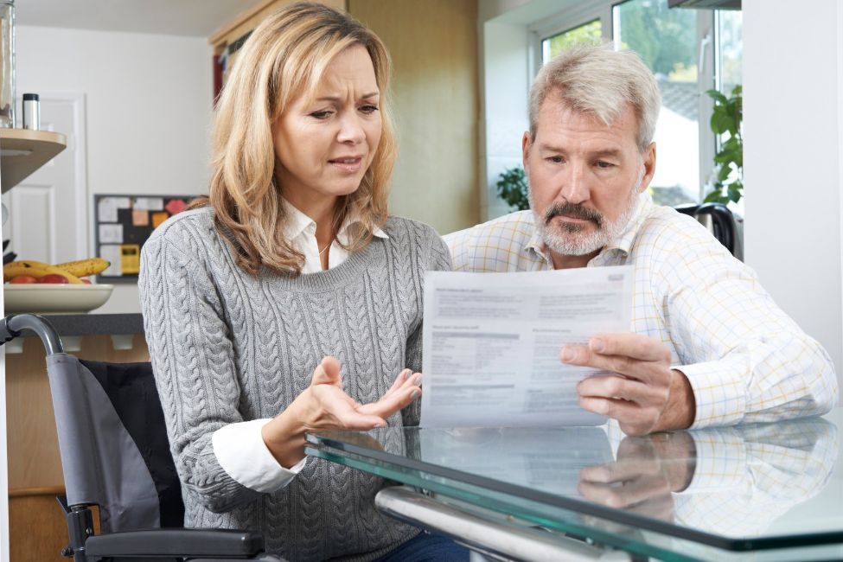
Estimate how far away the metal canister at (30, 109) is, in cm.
217.0
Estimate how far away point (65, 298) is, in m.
2.164
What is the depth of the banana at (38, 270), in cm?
224.6
